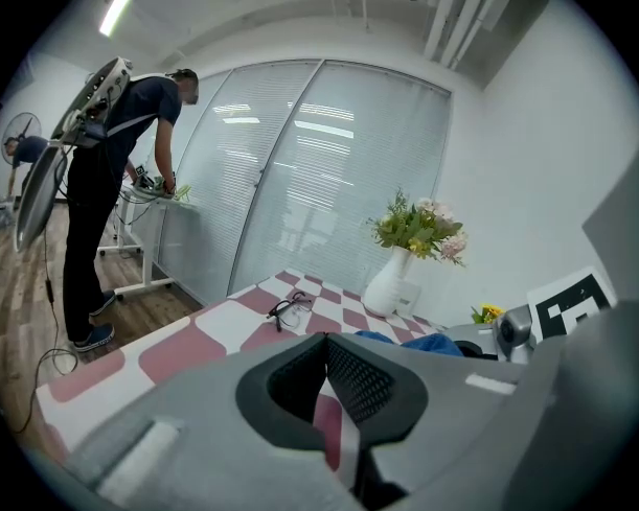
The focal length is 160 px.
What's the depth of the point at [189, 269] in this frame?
It's roughly 119.5 centimeters from the lens.
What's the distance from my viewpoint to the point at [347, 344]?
It's about 8.2 centimeters away.
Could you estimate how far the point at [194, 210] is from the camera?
Depth: 114.8 centimeters.
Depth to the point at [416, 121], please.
Roughly 77.6 centimeters.
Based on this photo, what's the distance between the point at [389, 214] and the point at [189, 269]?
158.6 centimeters
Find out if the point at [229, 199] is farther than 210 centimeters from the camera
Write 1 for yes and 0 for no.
0
